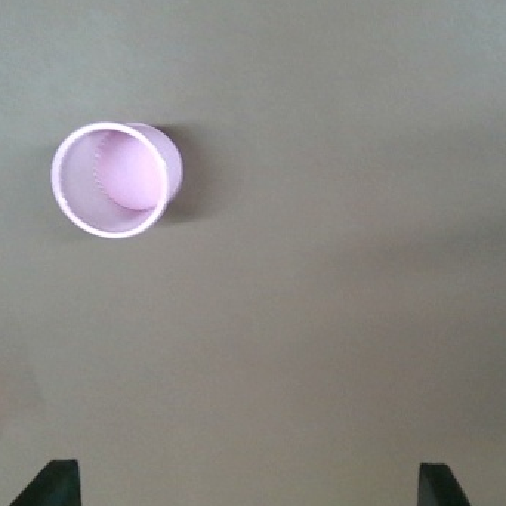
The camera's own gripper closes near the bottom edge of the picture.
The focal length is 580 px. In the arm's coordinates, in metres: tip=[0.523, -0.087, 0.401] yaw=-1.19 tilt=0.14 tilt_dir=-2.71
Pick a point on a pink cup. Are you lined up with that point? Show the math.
Pink cup: at (114, 172)
Going straight down, the gripper lands at: (272, 249)
Gap right in the picture ≈ -0.143 m
Gap up in the picture ≈ 0.078 m
Picture right, in the arm's axes = (cos(yaw), sin(yaw)) = (cos(-1.19), sin(-1.19)) = (0.372, -0.928)
Picture up, in the arm's axes = (-sin(yaw), cos(yaw)) = (0.928, 0.372)
Move = gap right × picture right + gap up × picture up = -0.143 × (0.372, -0.928) + 0.078 × (0.928, 0.372) = (0.019, 0.162) m
Target = tip + move = (0.523, -0.087) + (0.019, 0.162) = (0.542, 0.075) m
Length of the move = √(0.019² + 0.162²) = 0.163 m
Lined up (within 0.02 m)? 0.163 ≥ 0.02, so no
